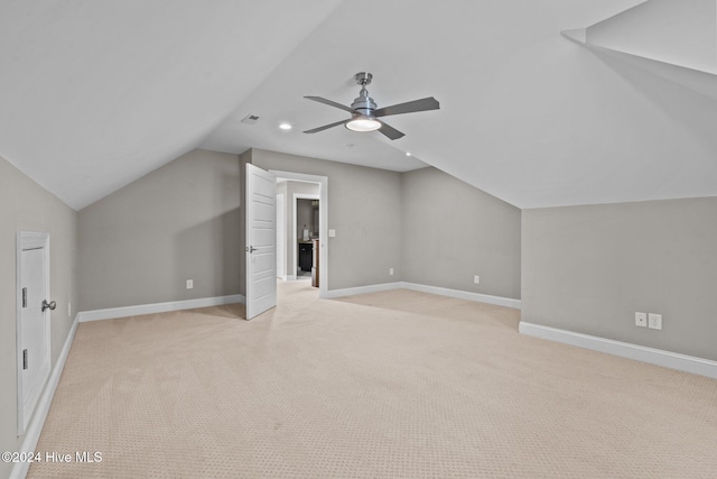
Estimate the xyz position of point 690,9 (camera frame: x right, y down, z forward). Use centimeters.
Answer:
(155, -107, 159)

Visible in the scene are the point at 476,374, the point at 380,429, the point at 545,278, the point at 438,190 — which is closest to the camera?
the point at 380,429

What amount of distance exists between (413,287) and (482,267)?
4.88 ft

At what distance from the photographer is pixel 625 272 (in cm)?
302

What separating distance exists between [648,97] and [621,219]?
4.43ft

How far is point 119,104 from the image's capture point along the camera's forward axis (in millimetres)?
1554

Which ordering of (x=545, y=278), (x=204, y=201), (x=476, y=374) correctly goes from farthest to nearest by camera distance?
(x=204, y=201) → (x=545, y=278) → (x=476, y=374)

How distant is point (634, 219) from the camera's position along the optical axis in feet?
9.80

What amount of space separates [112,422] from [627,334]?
394 cm

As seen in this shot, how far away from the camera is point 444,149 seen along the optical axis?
3459mm

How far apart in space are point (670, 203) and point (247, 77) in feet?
11.3

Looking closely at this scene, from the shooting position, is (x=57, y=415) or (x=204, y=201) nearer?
(x=57, y=415)

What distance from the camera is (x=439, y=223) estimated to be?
606 cm

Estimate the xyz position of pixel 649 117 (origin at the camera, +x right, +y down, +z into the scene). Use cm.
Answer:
(186, -78, 218)

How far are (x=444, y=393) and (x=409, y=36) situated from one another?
230 centimetres

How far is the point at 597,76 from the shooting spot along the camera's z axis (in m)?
2.07

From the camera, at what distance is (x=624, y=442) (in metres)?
1.79

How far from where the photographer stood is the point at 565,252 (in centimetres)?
341

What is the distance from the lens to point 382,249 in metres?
6.46

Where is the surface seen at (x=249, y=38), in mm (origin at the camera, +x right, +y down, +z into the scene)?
(-551, -1011, 1723)

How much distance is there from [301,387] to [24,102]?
82.7 inches

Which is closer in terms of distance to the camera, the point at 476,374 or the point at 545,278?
the point at 476,374

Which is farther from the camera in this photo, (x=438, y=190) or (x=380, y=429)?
(x=438, y=190)
